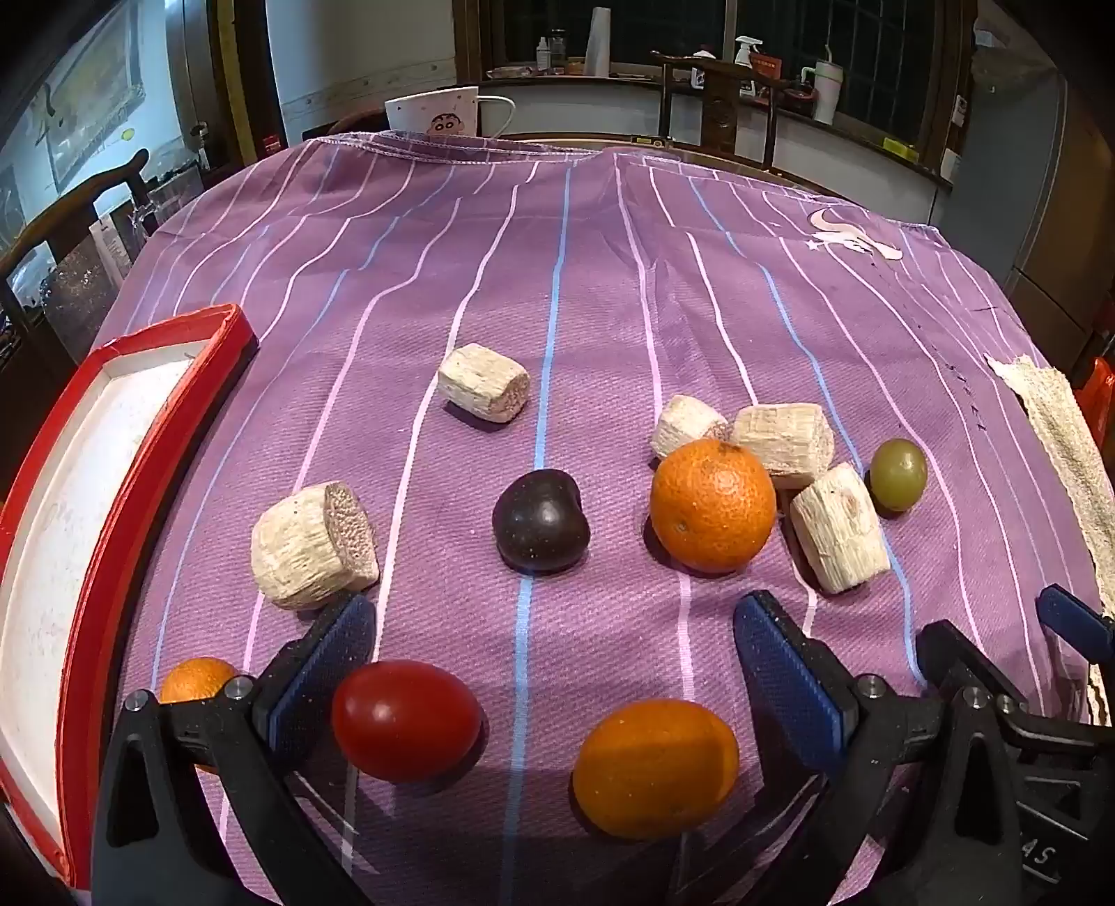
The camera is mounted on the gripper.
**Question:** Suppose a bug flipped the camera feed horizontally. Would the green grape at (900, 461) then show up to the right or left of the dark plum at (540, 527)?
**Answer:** Left.

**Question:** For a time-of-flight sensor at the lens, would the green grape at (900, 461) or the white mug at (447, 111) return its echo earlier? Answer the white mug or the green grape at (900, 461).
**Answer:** The green grape.

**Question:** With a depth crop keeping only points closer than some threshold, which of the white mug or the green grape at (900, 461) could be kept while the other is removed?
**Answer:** The green grape.

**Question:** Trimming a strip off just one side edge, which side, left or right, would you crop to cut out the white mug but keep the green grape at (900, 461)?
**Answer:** Left.

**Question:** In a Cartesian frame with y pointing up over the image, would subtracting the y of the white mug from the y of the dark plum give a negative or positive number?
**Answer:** Negative.

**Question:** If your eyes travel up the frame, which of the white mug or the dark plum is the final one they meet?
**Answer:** The white mug.

